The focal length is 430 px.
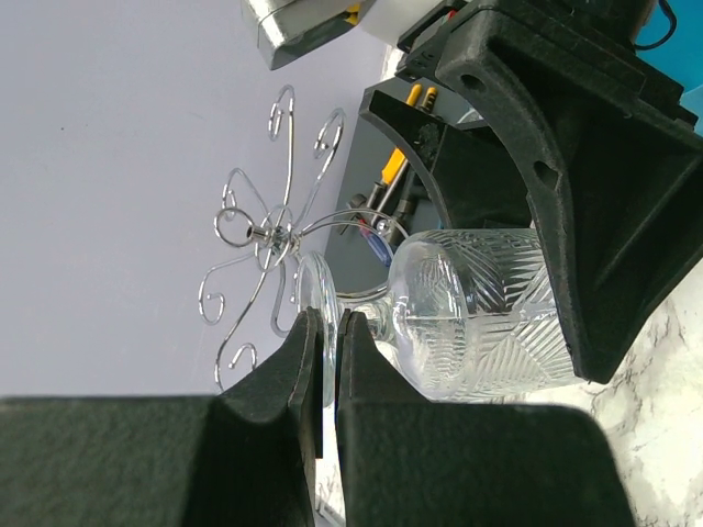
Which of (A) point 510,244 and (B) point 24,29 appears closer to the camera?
(A) point 510,244

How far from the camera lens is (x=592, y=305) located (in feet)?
0.460

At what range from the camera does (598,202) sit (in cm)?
12.9

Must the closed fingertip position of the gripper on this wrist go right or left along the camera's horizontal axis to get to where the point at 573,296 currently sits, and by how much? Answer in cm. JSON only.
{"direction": "right", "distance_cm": 7.7}

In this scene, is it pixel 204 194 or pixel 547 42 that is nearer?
pixel 547 42

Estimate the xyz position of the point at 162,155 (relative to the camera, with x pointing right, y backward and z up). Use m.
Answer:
(-0.304, -0.674, 0.179)

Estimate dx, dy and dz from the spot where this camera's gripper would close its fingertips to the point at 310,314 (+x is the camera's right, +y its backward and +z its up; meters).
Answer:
(-0.008, 0.012, 0.004)

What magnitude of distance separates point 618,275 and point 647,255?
0.012 metres

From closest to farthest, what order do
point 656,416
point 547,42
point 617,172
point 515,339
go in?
point 547,42, point 617,172, point 515,339, point 656,416

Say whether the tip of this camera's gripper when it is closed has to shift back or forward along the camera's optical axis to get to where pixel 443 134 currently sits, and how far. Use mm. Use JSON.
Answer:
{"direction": "forward", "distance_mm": 51}

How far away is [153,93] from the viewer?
663 mm

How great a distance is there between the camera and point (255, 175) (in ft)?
2.496

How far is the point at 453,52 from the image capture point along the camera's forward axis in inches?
4.45

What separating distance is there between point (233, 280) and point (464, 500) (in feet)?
2.464

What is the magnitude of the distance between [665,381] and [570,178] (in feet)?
1.190

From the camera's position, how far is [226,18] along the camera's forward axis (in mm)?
717

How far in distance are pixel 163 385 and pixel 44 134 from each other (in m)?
0.406

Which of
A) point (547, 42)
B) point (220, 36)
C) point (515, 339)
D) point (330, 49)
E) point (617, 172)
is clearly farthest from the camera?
point (330, 49)

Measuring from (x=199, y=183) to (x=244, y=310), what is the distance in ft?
0.730

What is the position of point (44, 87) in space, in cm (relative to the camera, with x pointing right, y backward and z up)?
(-42.7, -58.5, 25.0)

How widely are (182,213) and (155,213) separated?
42 millimetres

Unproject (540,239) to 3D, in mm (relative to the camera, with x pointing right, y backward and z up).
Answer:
(60, -138, 9)

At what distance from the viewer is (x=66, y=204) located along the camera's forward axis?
1.992 ft

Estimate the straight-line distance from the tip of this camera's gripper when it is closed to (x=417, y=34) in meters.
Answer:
0.112

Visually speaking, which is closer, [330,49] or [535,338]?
[535,338]

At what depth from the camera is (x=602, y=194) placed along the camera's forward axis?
129 mm

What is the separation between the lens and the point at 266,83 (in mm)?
763
